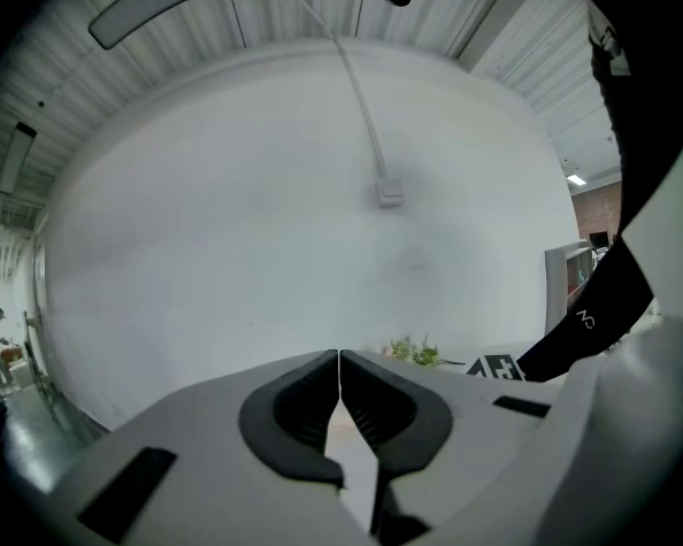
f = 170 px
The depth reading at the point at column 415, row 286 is 559 millimeters.
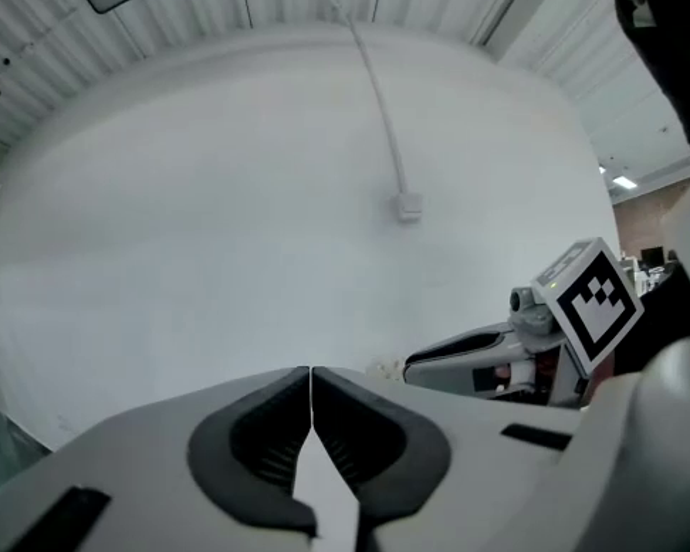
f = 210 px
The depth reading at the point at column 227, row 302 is 615 millimeters.
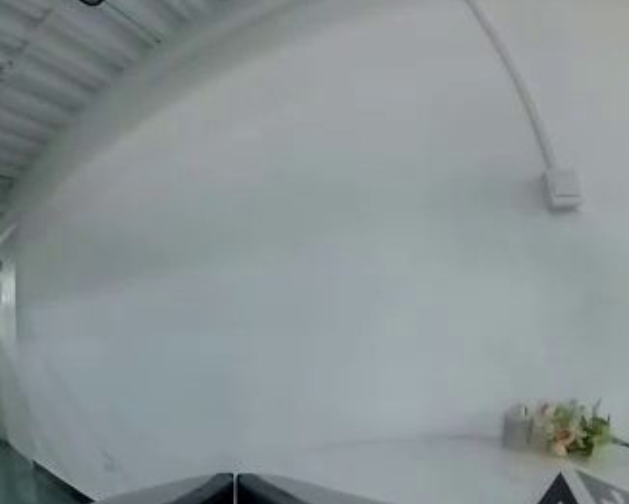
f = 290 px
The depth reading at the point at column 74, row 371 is 1113 millimeters.
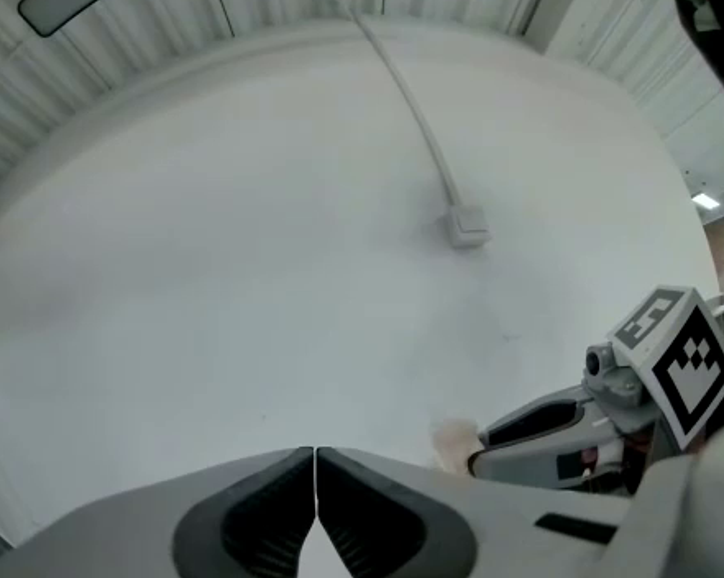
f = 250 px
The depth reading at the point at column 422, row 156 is 644 millimeters.
